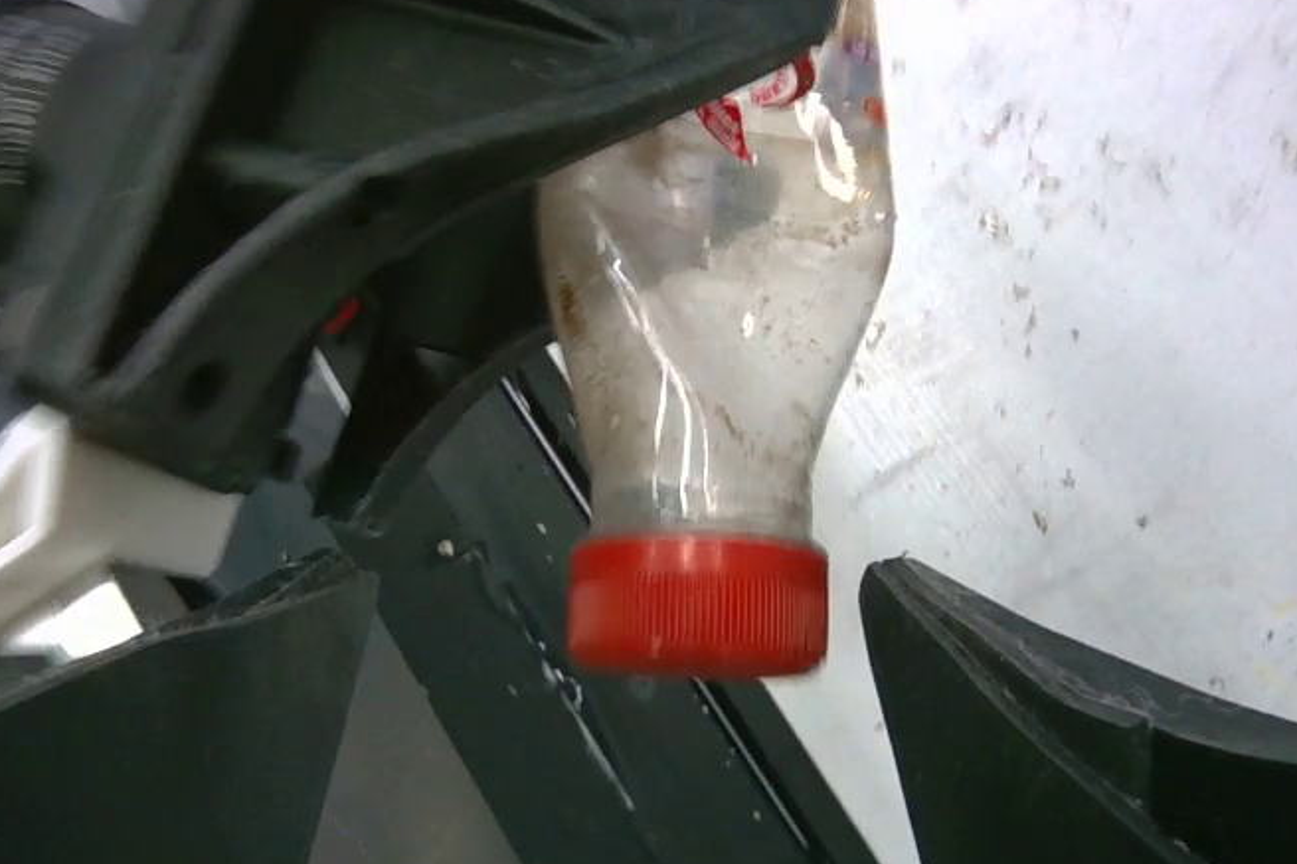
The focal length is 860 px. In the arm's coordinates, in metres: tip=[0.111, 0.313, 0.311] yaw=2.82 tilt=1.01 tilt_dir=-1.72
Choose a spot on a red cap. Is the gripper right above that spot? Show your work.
Red cap: at (691, 604)
Where the gripper would land: (613, 564)
Offset right in the image ~ 0.019 m
Offset up in the image ~ -0.005 m
Image right, in the arm's axes = (cos(yaw), sin(yaw)) = (cos(2.82), sin(2.82)) = (-0.949, 0.316)
Image up, in the arm's axes = (-sin(yaw), cos(yaw)) = (-0.316, -0.949)
Move = offset right * image right + offset up * image up = 0.019 * (-0.949, 0.316) + (-0.005) * (-0.316, -0.949) = (-0.016, 0.011) m
Target = tip + move = (0.111, 0.313) + (-0.016, 0.011) = (0.095, 0.324) m
Distance to move = sqrt((-0.016)**2 + 0.011**2) = 0.019 m
Lined up (within 0.02 m)? 0.019 < 0.02, so yes
